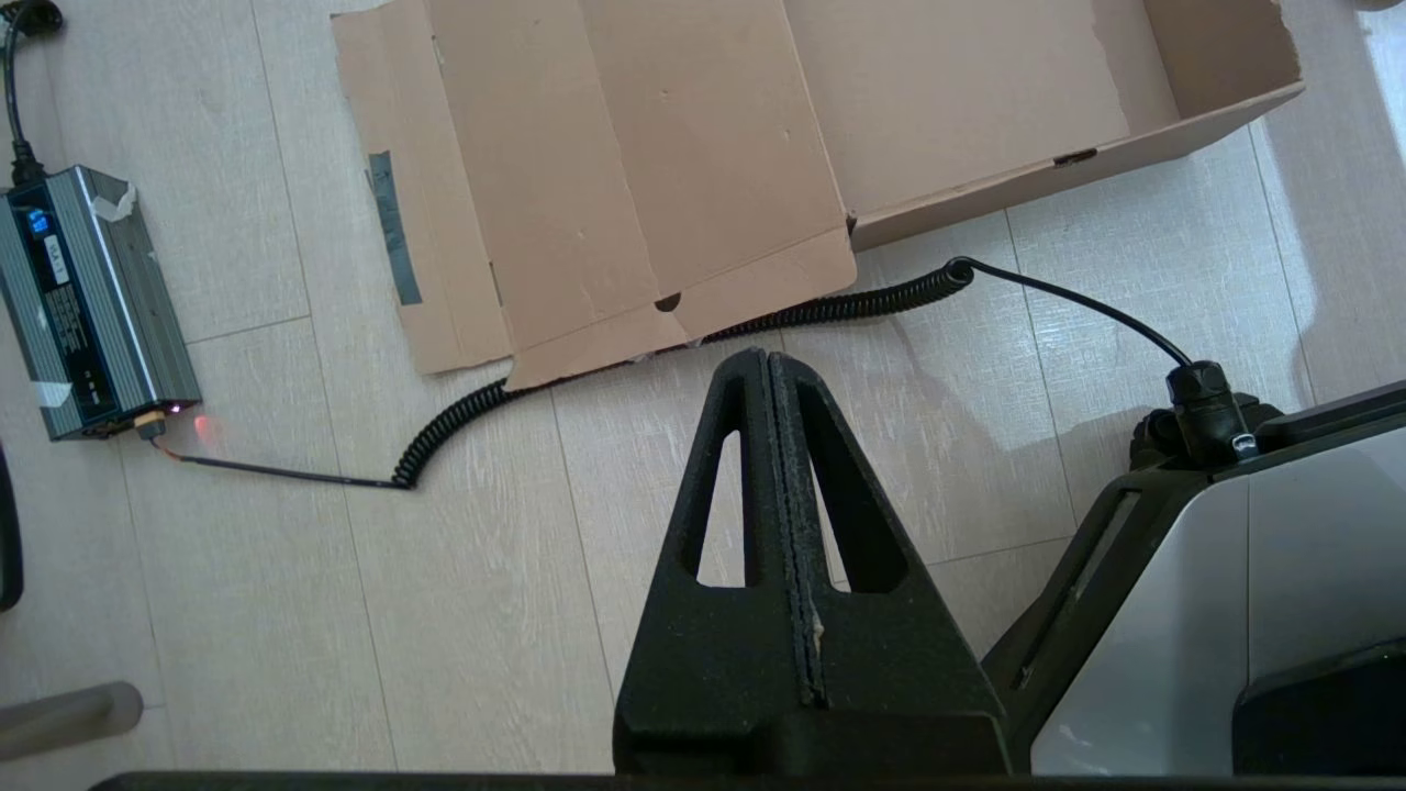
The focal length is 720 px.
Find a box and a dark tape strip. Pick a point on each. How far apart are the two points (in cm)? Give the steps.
Box: pixel (617, 144), depth ≈ 59.9 cm
Dark tape strip: pixel (382, 179), depth ≈ 67.2 cm
Offset in the image plane ≈ 23.1 cm
Depth offset = 67.2 - 59.9 = 7.3 cm
Distance = sqrt(offset in the image plane^2 + depth offset^2) = sqrt(23.1^2 + 7.3^2) = 24.2 cm
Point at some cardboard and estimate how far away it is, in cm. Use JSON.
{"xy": [607, 196], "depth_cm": 60.7}
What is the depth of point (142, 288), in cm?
66.6
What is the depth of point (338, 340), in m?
0.677
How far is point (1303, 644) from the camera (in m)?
0.351
